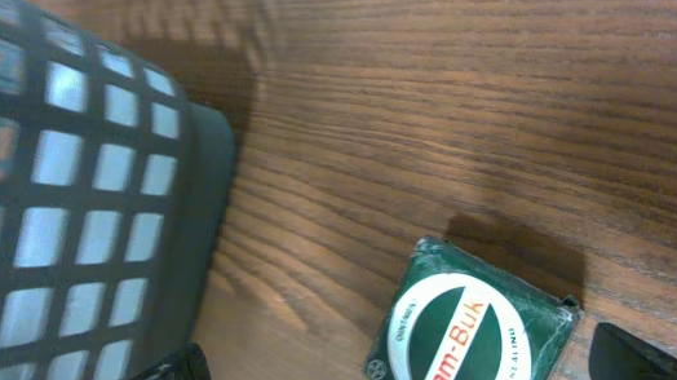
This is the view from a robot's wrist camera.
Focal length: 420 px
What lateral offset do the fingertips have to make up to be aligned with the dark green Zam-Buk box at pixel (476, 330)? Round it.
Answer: I'd say 3 cm right.
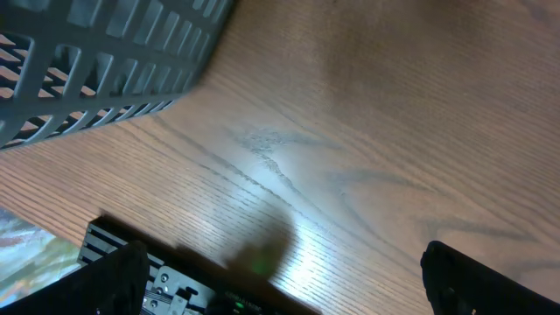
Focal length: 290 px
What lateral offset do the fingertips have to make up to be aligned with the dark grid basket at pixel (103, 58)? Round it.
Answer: I'd say 10 cm left.
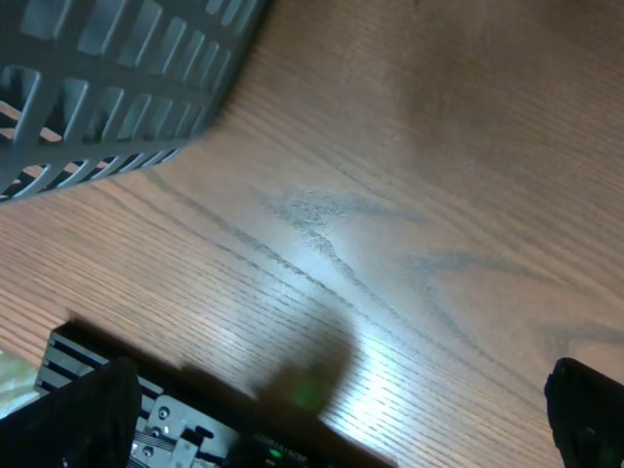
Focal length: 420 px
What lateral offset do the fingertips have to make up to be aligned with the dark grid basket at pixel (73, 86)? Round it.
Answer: I'd say 10 cm left.
